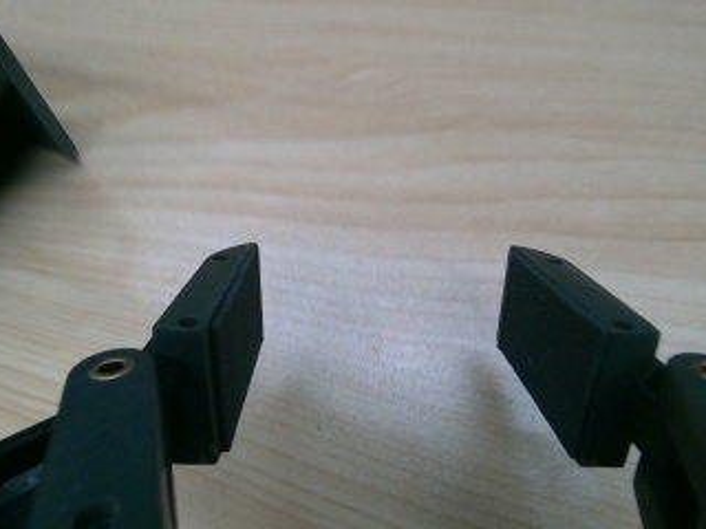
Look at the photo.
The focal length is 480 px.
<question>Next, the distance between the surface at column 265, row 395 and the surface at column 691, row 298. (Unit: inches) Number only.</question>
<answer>4.4</answer>
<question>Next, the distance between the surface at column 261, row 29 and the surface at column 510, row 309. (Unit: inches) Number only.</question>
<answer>6.5</answer>
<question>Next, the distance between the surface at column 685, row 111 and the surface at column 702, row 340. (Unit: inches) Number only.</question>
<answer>3.4</answer>
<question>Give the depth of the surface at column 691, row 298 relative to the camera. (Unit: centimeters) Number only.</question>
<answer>12.4</answer>
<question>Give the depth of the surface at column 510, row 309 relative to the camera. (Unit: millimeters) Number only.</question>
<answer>94</answer>
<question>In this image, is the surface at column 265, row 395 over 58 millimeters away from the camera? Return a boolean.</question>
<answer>true</answer>
